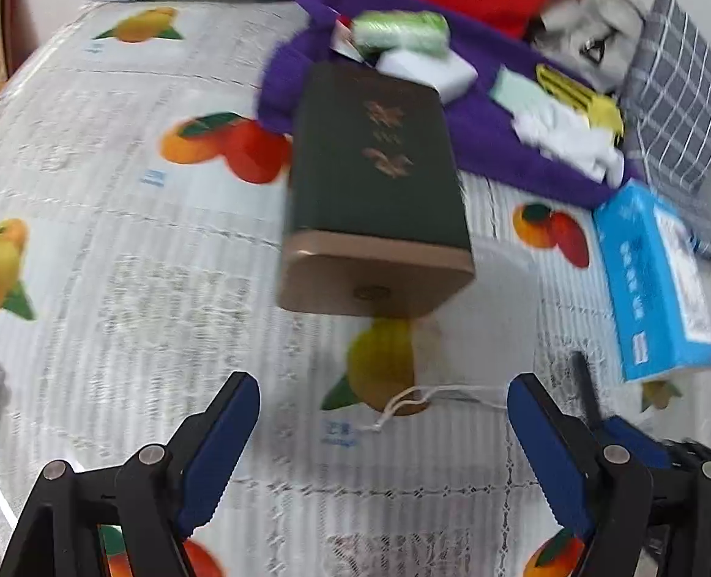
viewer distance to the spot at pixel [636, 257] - 0.23 metres.
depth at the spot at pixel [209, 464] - 0.08 metres.
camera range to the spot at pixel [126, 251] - 0.17 metres.
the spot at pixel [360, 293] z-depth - 0.17 metres.
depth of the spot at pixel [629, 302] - 0.24 metres.
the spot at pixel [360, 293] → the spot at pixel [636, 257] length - 0.23 metres.
